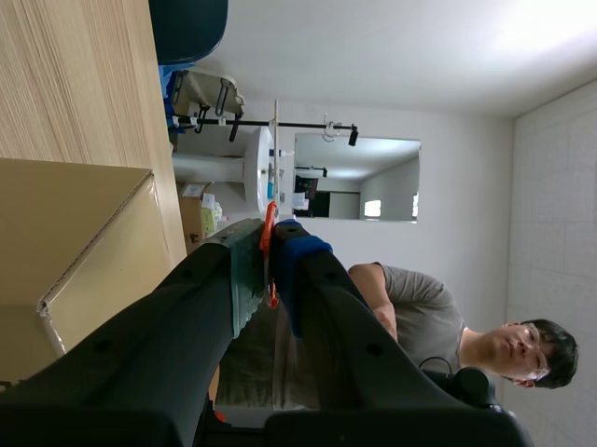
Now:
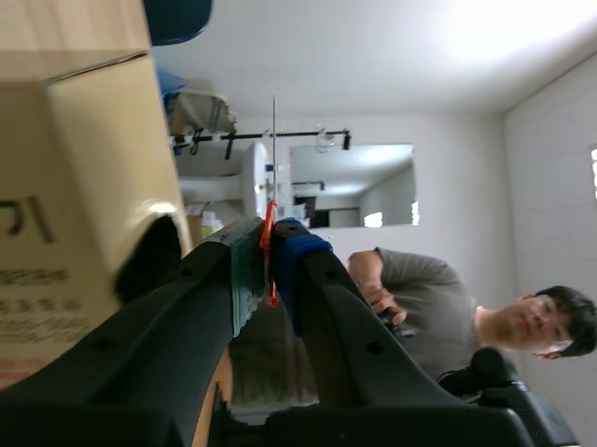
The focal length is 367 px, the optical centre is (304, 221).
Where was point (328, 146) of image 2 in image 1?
[334, 136]
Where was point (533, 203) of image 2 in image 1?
[533, 213]
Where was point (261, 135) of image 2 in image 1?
[268, 123]
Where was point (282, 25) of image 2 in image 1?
[298, 13]
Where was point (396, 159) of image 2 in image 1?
[402, 151]
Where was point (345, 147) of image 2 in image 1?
[352, 143]
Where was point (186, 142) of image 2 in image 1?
[191, 123]
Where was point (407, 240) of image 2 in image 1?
[404, 238]
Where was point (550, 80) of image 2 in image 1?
[567, 90]
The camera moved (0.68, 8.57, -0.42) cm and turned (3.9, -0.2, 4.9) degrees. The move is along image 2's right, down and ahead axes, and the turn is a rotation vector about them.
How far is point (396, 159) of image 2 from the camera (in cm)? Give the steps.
In image 1: (402, 151)
Lens distortion: small
Without the rotation = (402, 151) rotated by (-3.9, 0.2, -4.9) degrees = (397, 168)
Parallax in y = 168 − 159 = 9 px, too small to triangulate
Depth ≈ 261.4 cm
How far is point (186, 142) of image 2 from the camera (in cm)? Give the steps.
In image 1: (191, 123)
Lens distortion: small
Without the rotation = (191, 123) rotated by (-3.9, 0.2, -4.9) degrees = (187, 159)
Parallax in y = 159 − 142 = 17 px
Pixels from centre = 159 − 221 = -62 px
Depth = (focal length × move down − pixels from centre × move ahead) ÷ parallax = (367 × 8.57 − (-62) × (-0.42)) ÷ 17 = (3145.19 − 26.04) ÷ 17 = 3119.15 ÷ 17 = 183.5 cm
